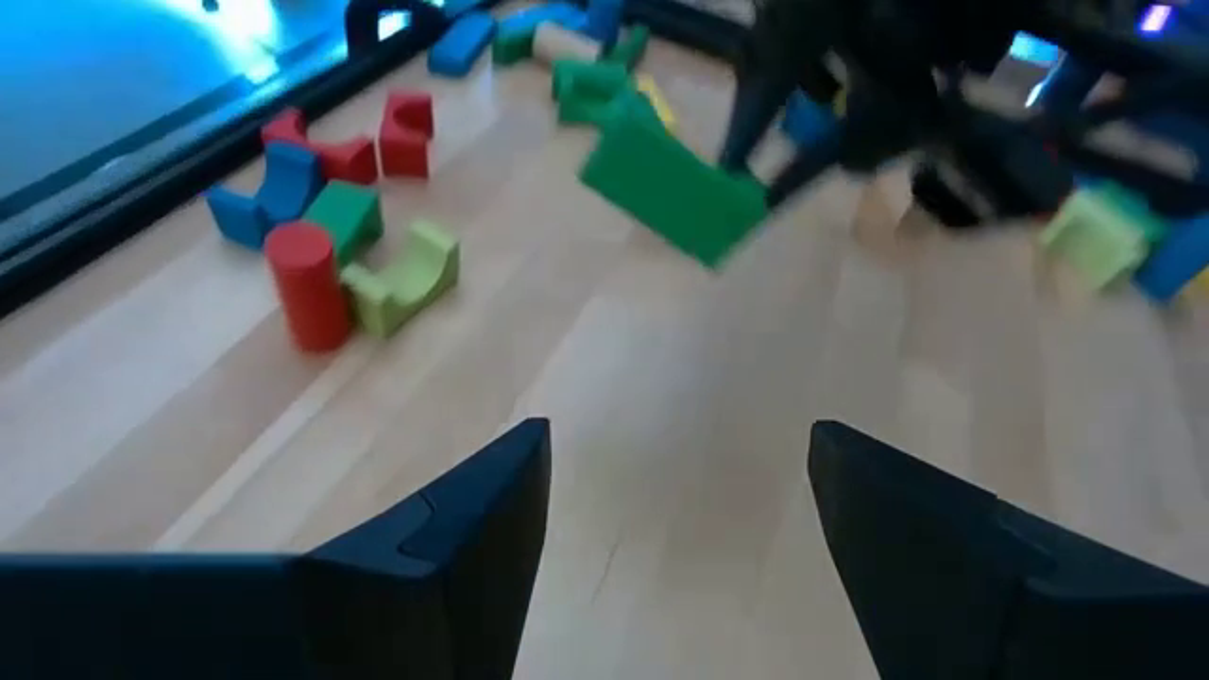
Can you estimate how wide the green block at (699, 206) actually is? About 1.1in.
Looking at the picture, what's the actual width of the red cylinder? About 1.0in.
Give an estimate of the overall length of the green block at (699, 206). About 2.3in.
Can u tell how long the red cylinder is About 2.5in.
